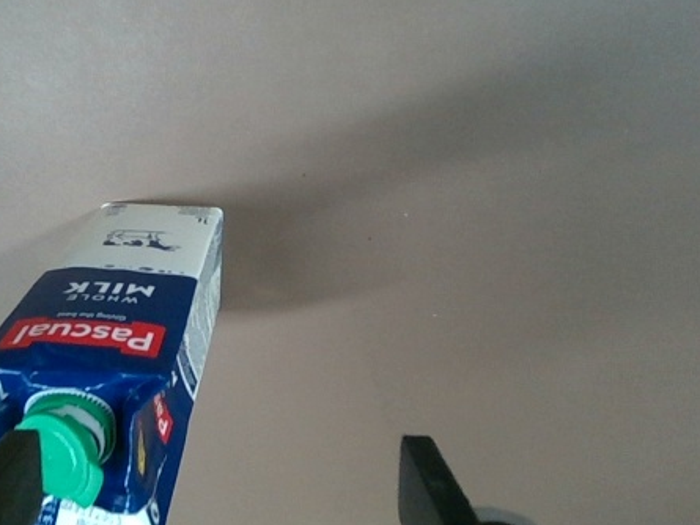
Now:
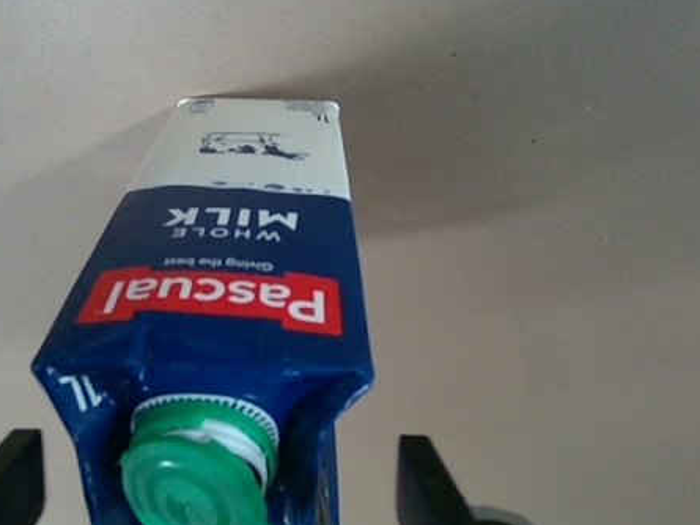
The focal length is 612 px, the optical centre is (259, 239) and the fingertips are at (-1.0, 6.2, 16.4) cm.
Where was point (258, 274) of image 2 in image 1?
[115, 322]
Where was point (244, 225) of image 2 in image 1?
[116, 293]
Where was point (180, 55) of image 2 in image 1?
[103, 172]
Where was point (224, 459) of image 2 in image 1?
[74, 427]
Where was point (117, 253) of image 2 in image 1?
[29, 309]
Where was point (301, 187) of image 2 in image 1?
[164, 269]
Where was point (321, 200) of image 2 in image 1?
[175, 278]
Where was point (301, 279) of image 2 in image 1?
[141, 325]
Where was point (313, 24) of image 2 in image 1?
[201, 152]
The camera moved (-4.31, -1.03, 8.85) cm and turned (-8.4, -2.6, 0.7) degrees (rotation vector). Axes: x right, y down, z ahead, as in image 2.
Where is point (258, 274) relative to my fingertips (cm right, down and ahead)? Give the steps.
Match in image 1: (115, 322)
Lens distortion: small
Without the rotation = (115, 322) rotated by (8.4, 2.6, -0.7) degrees = (146, 233)
Parallax in x = 146 - 258 = -112 px
Pixels from centre = 146 - 259 = -113 px
Depth = (focal length · move right - pixels from centre · move ahead) / parallax = (612 · (-4.31) - (-113) · 8.85) / (-112) = (-2637.72 - (-1000.05)) / (-112) = -1637.67 / (-112) = 14.6 cm
Right of the camera = (x - centre x) · depth / focal length = (258 - 259) · 14.6 / 612 = 0.0 cm
Down from the camera = (y - centre y) · depth / focal length = (274 - 239) · 14.6 / 612 = 0.8 cm
From the fingertips = (right, down, depth) - fingertips = (0.0, 0.8, 14.6) - (-1.0, 6.2, 16.4) = (1.0, -5.4, -1.8) cm
Is that point where the fingertips would close? no
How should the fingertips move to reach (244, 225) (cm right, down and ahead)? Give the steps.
Match in image 1: (116, 293)
Lens distortion: small
Without the rotation = (116, 293) rotated by (8.4, 2.6, -0.7) degrees = (145, 205)
Parallax in x = 145 - 244 = -99 px
Pixels from centre = 145 - 259 = -114 px
Depth = (focal length · move right - pixels from centre · move ahead) / parallax = (612 · (-4.31) - (-114) · 8.85) / (-99) = (-2637.72 - (-1008.9)) / (-99) = -1628.82 / (-99) = 16.5 cm
Right of the camera = (x - centre x) · depth / focal length = (244 - 259) · 16.5 / 612 = -0.4 cm
Down from the camera = (y - centre y) · depth / focal length = (225 - 239) · 16.5 / 612 = -0.4 cm
From the fingertips = (right, down, depth) - fingertips = (-0.4, -0.4, 16.5) - (-1.0, 6.2, 16.4) = (0.6, -6.6, 0.1) cm
Is that point where the fingertips would close? no
